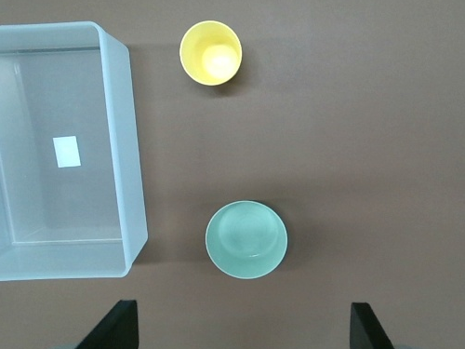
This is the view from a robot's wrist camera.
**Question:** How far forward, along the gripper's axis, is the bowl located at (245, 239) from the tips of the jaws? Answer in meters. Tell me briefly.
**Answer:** 0.406 metres in the pointing direction.

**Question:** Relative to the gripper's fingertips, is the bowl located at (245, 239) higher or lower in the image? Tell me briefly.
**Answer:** In the image, the bowl located at (245, 239) appears higher than the gripper's fingertips.

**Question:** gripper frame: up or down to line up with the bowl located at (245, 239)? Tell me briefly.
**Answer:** Move down.

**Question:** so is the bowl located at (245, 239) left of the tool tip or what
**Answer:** Yes.

